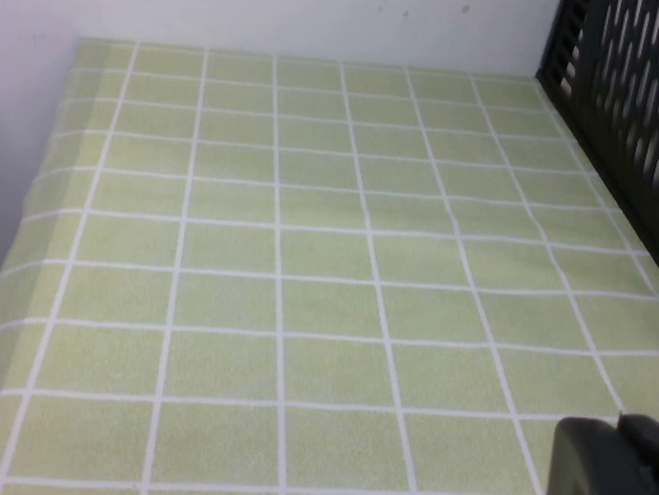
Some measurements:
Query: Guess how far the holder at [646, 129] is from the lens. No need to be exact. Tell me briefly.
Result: From where the picture was taken, the holder at [646, 129] is about 18 in away.
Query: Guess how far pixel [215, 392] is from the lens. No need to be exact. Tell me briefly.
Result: From where the picture was taken, pixel [215, 392] is about 12 in away.
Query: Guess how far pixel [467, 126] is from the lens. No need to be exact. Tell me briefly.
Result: From where the picture was taken, pixel [467, 126] is about 21 in away.
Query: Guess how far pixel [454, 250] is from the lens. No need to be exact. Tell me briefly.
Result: From where the picture was taken, pixel [454, 250] is about 16 in away.
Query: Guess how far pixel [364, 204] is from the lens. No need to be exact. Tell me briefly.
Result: From where the picture was taken, pixel [364, 204] is about 17 in away.
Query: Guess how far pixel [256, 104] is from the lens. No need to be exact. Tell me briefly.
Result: From where the picture was taken, pixel [256, 104] is about 21 in away.
